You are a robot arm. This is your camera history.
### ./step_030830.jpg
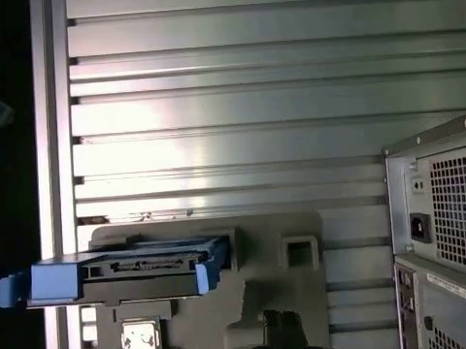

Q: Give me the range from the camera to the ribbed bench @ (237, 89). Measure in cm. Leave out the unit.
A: 38.0
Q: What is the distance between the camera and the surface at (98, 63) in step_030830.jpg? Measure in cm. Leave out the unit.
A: 39.1
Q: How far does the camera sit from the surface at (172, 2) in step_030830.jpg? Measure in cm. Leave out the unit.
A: 39.0
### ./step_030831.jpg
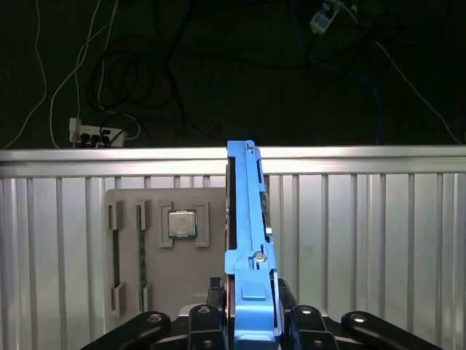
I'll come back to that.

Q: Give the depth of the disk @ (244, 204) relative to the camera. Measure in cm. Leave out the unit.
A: 16.7
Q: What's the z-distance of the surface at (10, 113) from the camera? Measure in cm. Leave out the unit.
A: 122.9
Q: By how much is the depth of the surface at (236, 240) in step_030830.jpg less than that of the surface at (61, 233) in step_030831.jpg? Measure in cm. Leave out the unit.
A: 5.5
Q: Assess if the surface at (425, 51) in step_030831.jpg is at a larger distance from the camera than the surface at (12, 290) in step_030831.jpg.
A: yes
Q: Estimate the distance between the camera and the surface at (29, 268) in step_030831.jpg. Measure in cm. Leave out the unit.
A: 38.8
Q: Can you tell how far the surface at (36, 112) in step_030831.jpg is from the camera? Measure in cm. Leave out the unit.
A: 122.8
